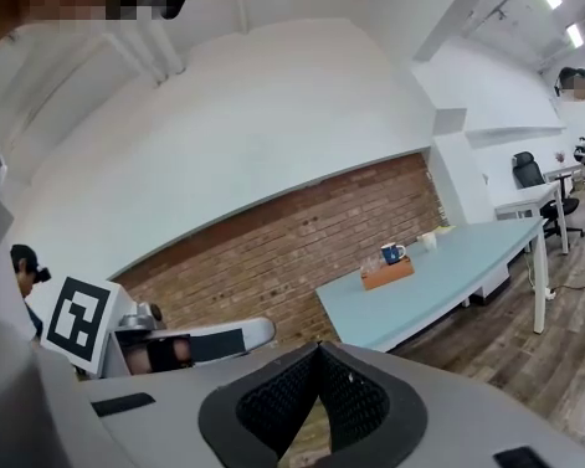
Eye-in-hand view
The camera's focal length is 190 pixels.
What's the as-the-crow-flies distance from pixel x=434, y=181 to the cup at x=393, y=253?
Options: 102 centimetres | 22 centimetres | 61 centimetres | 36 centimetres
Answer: 102 centimetres
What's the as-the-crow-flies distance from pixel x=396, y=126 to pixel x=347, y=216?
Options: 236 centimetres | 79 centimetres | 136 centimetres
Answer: 79 centimetres
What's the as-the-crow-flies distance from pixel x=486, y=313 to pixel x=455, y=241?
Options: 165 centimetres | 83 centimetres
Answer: 83 centimetres
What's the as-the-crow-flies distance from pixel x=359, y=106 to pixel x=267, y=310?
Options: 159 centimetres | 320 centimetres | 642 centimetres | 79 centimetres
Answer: 159 centimetres
